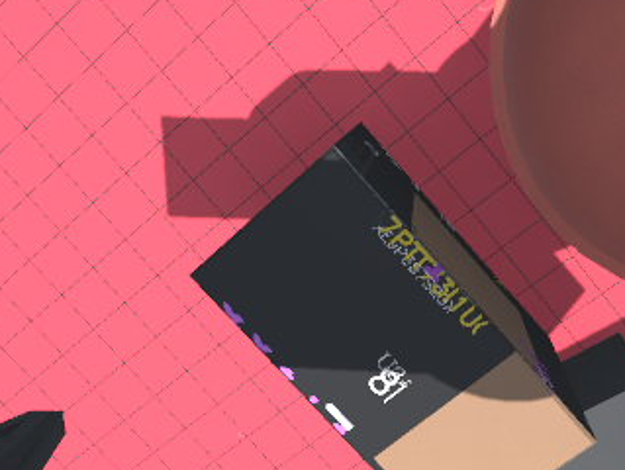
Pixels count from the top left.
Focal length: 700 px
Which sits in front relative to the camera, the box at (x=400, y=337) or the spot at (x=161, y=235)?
the box at (x=400, y=337)
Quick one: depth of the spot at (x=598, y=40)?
16.8 cm
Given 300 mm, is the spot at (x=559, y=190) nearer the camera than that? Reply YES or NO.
YES
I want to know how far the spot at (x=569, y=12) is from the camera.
16.5 cm
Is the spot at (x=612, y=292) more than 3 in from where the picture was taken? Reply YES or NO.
YES
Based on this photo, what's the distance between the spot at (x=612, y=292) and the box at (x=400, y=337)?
8.1 cm
